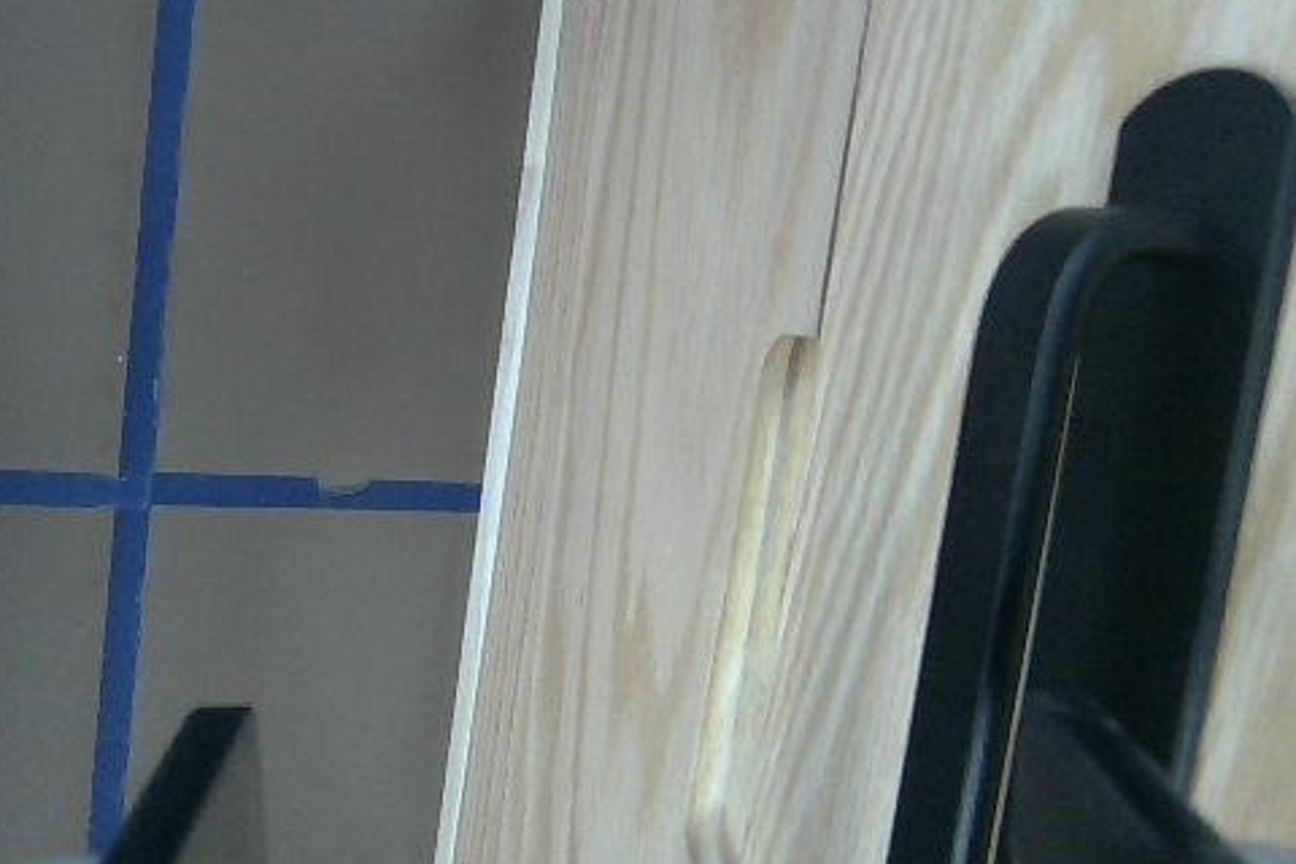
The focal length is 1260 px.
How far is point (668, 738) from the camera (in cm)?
30.1
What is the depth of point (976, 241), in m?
0.22
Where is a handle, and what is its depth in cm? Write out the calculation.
Pixel: (1127, 322)
Opposite edges: (940, 557), (1222, 610)
Size in pixels = √((1222 - 940)² + (610 - 557)²) = 287 px
True size ≈ 3.9 cm
Distance from the camera = focal length · true size / size in pixels = 1260 · 3.9 / 287 = 17.1 cm
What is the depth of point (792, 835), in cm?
25.4
